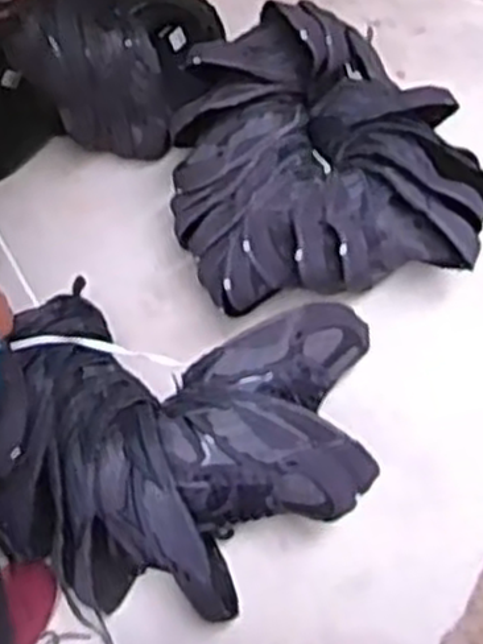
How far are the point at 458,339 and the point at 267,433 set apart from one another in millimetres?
368

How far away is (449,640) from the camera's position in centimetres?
97.6

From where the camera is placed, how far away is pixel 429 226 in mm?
1146

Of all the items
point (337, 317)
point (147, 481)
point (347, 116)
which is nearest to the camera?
point (147, 481)

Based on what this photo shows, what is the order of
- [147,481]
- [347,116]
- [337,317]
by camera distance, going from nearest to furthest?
[147,481] → [337,317] → [347,116]

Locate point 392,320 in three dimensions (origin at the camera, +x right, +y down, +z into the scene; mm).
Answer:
(191, -5, 1217)

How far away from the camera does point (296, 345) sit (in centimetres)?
102.1

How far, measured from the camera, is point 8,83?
141.2 centimetres

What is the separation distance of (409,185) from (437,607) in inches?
18.79

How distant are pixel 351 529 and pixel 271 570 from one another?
98 millimetres

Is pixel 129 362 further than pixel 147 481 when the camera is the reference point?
Yes

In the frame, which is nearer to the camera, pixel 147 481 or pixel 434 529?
pixel 147 481

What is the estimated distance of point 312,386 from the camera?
3.359 feet

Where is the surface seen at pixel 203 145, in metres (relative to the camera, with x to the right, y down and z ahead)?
(-0.050, -0.236, 1.235)

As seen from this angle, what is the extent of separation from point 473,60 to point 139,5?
1.851 ft

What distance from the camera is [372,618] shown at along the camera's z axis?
0.984m

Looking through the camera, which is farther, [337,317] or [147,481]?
[337,317]

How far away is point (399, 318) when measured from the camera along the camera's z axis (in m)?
1.221

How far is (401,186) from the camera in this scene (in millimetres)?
1147

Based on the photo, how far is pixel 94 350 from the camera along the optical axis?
105.3 centimetres

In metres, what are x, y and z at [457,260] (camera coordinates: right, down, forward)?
(0.263, -0.077, 1.166)

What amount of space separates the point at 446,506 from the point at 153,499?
0.343 metres

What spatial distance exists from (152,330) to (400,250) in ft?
1.126
